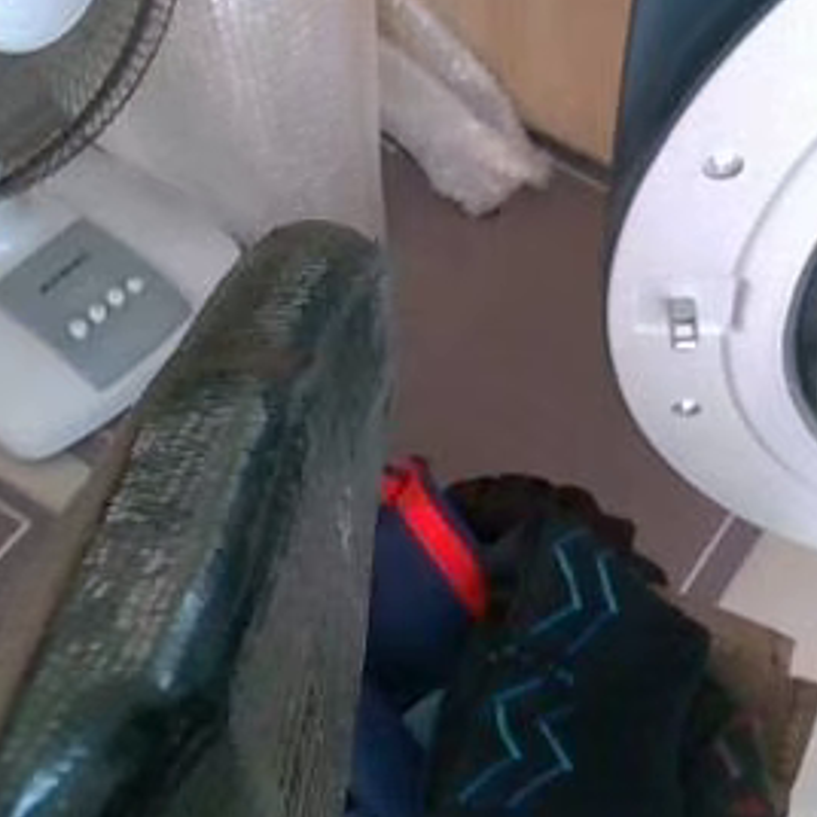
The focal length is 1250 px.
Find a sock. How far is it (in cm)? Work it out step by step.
Position in the image: (559, 800)
Endpoints: (441, 733), (681, 759)
Size in pixels = √((681 - 441)² + (759 - 733)²) = 241 px
Real size ≈ 8.6 cm
Distance = focal length · real size / size in pixels = 1250 · 8.6 / 241 = 44.6 cm
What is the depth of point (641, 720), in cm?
44.5
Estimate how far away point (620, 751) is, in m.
0.433
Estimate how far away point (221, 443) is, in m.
0.066
